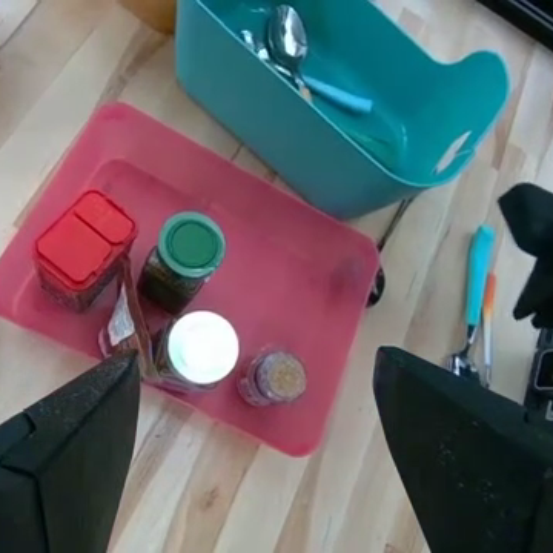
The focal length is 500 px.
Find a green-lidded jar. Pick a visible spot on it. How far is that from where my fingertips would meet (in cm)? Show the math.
Where the fingertips would meet: pixel (260, 368), depth ≈ 11.0 cm
Green-lidded jar: pixel (185, 260), depth ≈ 31.5 cm
Ahead = object depth - fingertip depth = 31.5 - 11.0 = 20.5 cm
Right of the fingertips ≈ -2.9 cm
Down from the fingertips ≈ -3.2 cm
Straight-line distance = sqrt(ahead^2 + right^2 + down^2) = sqrt(20.5^2 + (-2.9)^2 + (-3.2)^2) = 20.9 cm
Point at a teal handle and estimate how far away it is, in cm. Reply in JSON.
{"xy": [481, 245], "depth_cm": 50.8}
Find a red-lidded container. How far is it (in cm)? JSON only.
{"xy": [82, 246], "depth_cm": 32.7}
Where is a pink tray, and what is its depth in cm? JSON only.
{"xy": [288, 289], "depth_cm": 44.8}
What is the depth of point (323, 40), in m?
0.495
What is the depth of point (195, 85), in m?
0.440
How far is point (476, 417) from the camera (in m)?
0.072
